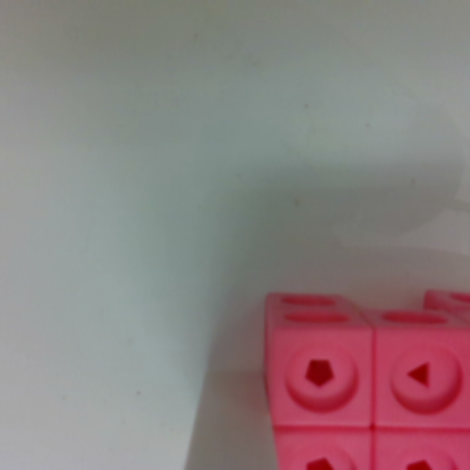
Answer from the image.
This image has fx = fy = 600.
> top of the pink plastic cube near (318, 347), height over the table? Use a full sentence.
Measured up from the table, the highest point of the pink plastic cube near (318, 347) is at 35 mm.
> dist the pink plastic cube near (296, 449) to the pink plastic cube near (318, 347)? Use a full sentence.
The vector from the pink plastic cube near (296, 449) to the pink plastic cube near (318, 347) has a length of 19 mm.
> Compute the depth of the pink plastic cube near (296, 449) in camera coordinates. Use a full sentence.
The range from the camera to the pink plastic cube near (296, 449) is 113 mm.
